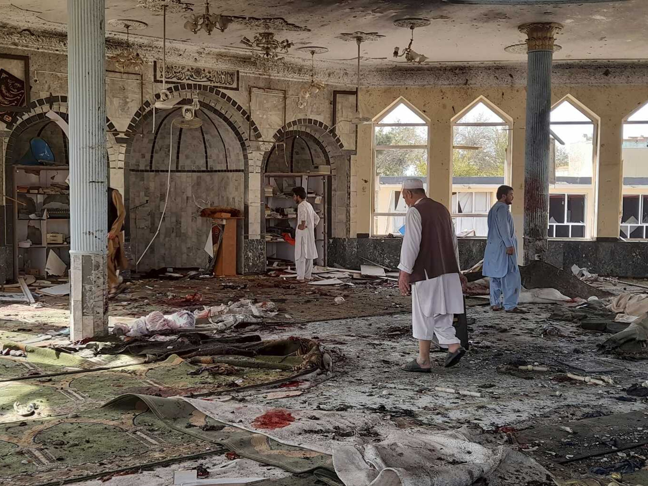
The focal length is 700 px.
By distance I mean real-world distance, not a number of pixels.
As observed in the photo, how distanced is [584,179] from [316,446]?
11.4 metres

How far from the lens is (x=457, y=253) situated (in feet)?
19.3

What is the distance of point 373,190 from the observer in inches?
542

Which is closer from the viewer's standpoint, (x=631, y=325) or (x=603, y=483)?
(x=603, y=483)

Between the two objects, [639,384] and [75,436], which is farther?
[639,384]

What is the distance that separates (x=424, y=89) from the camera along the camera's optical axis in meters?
13.6

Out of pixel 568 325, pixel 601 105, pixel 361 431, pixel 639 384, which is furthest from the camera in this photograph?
pixel 601 105

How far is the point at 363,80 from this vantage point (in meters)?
13.7

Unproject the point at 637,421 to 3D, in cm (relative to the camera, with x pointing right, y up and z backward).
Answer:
(196, -111, -439)

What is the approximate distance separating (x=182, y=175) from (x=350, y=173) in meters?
3.23

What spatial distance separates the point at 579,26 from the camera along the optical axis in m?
10.4

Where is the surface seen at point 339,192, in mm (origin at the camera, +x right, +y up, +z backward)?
(299, 982, -13692)

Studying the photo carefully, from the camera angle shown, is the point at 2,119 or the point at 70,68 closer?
the point at 70,68

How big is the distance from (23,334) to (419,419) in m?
4.43

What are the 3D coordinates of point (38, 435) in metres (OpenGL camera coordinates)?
(-1.63, -1.10, -3.98)

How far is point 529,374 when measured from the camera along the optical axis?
18.6 ft

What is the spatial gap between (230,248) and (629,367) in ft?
26.0

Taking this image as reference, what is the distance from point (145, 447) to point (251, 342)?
271cm

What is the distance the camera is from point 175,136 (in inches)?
523

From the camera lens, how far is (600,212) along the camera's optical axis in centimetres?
1325

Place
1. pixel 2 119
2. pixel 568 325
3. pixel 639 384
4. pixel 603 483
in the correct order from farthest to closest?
pixel 2 119
pixel 568 325
pixel 639 384
pixel 603 483

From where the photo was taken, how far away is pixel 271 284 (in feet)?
37.3

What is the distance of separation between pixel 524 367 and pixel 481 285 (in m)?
4.65
